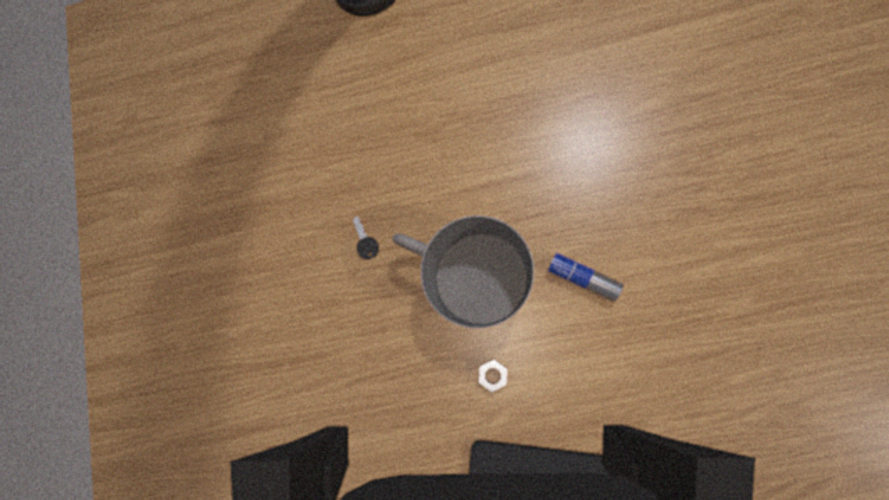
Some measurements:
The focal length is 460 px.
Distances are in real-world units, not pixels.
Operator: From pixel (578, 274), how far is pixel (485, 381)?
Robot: about 0.137 metres
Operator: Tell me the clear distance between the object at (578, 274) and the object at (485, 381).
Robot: about 0.102 metres
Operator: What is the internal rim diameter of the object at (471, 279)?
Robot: about 0.096 metres
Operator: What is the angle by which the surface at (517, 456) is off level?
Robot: about 0 degrees
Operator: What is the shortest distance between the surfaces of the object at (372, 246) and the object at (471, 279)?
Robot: about 0.040 metres
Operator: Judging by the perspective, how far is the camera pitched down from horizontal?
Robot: about 78 degrees
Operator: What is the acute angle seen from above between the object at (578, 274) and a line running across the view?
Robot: about 27 degrees
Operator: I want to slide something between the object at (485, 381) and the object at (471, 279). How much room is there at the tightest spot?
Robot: about 0.035 metres
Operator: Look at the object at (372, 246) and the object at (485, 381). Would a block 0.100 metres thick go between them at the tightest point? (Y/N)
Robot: Y
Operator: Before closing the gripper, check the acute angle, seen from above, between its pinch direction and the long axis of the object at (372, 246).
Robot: about 68 degrees
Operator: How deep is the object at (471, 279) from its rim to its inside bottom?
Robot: about 0.072 metres
